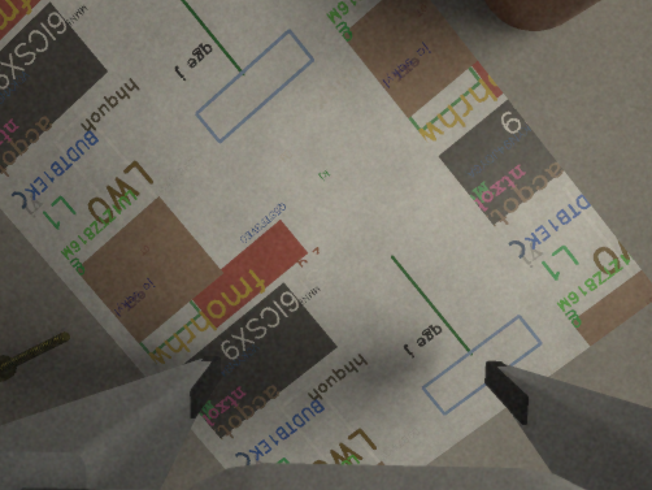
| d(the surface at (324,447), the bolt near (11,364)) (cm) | 15 |
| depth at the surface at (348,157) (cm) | 17 |
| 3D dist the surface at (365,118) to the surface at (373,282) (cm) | 7 |
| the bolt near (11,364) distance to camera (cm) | 18 |
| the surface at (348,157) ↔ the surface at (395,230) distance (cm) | 4 |
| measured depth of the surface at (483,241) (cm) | 17 |
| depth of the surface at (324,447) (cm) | 18 |
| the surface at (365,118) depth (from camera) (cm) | 17 |
